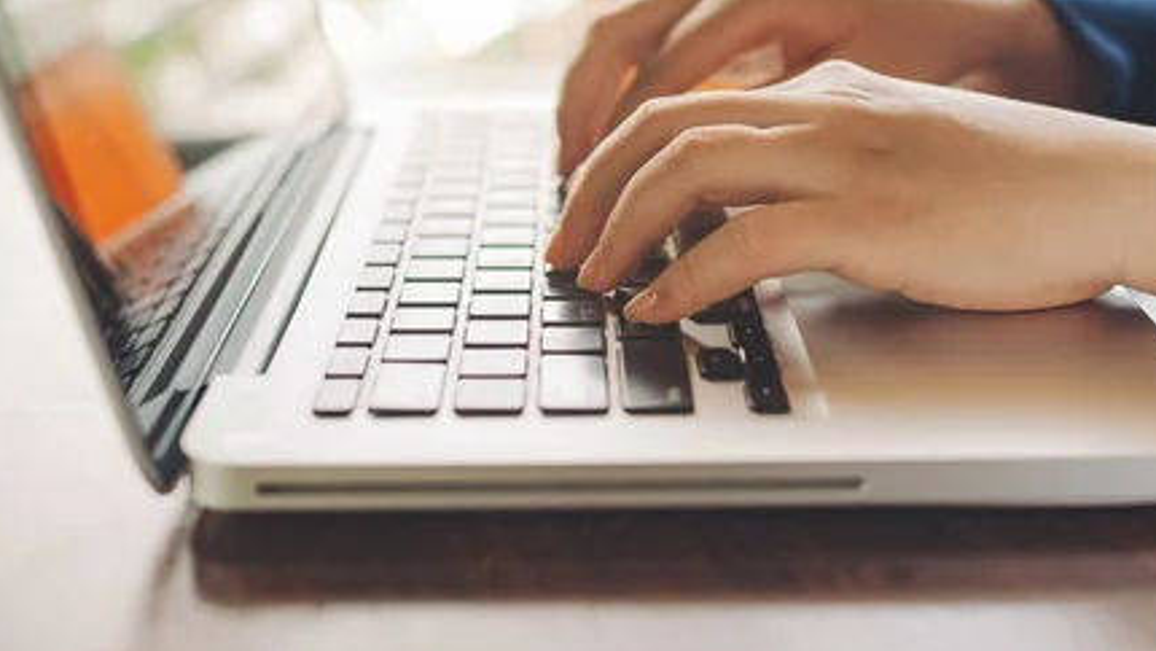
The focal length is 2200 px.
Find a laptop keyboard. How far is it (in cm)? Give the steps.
Position in the image: (509, 305)
Endpoints: (369, 256), (783, 386)
Size in pixels = √((783 − 369)² + (386 − 256)²) = 434 px
True size ≈ 11.0 cm
Depth = focal length × true size / size in pixels = 2200 × 11.0 / 434 = 55.8 cm
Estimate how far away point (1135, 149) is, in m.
0.559
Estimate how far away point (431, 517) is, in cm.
49.7
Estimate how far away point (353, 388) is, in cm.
51.6
